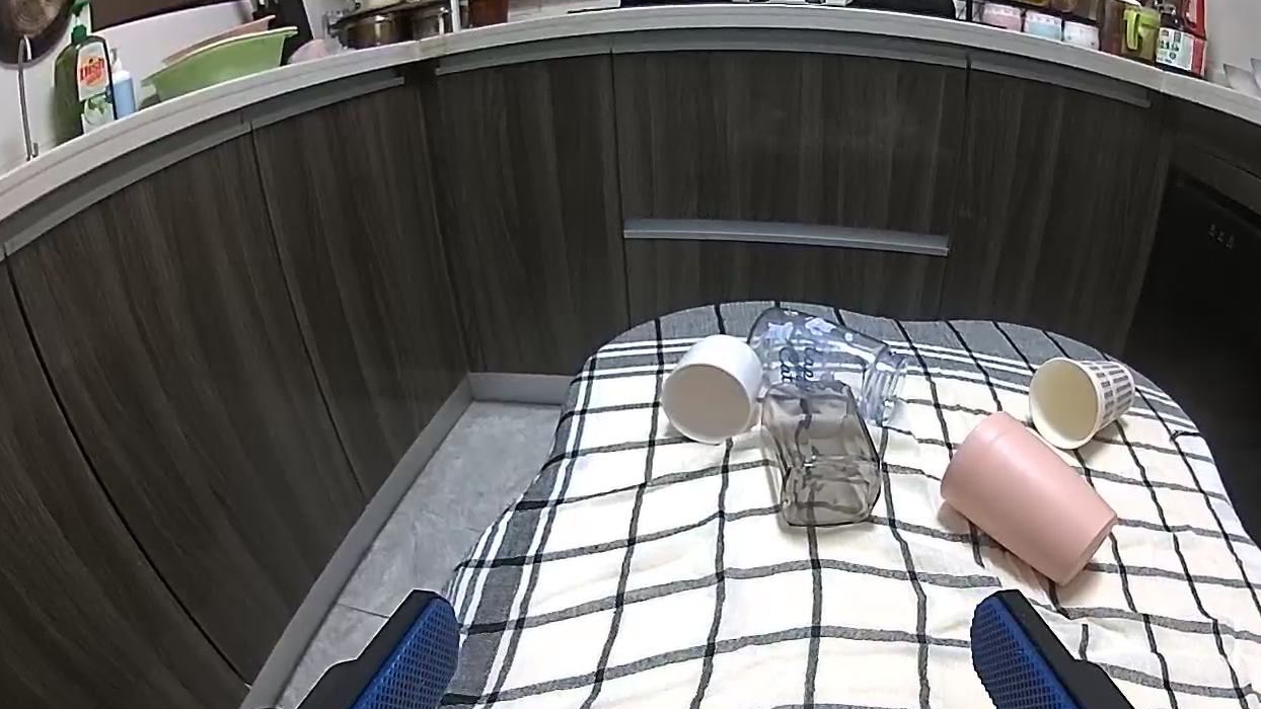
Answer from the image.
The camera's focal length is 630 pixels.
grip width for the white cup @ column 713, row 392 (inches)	3
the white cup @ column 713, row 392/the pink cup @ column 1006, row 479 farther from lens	white cup
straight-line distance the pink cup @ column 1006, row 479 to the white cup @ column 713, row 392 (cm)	21
